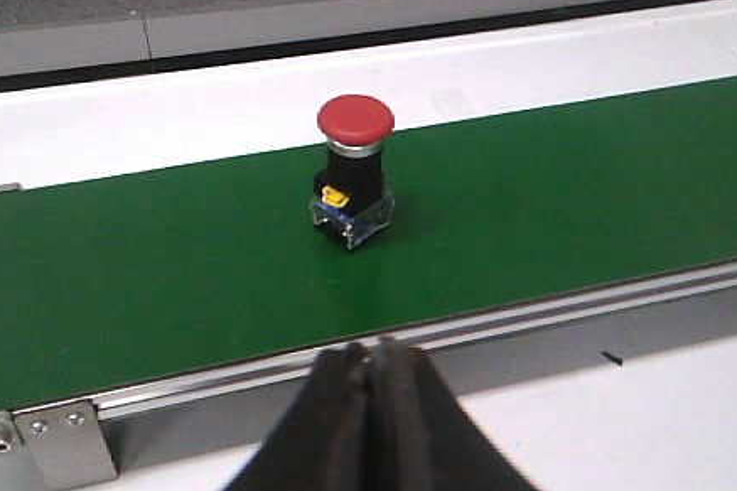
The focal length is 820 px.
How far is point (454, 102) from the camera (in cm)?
65.0
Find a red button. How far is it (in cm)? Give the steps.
Position in the image: (351, 118)
Opposite edges: (317, 120), (393, 120)
Span in the image = 393 - 317 = 76 px
Real span ≈ 3.7 cm
Depth = focal length · real span / span in the image = 820 · 3.7 / 76 = 39.9 cm
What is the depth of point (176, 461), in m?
0.428
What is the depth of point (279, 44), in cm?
69.2
